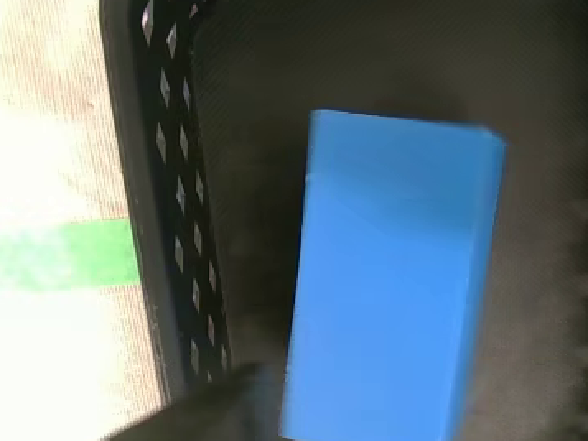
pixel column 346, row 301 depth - 0.150 metres
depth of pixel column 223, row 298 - 0.193 metres
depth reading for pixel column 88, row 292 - 0.193 metres
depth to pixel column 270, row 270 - 0.193 metres
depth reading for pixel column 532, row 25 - 0.184 metres
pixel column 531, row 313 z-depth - 0.195 metres
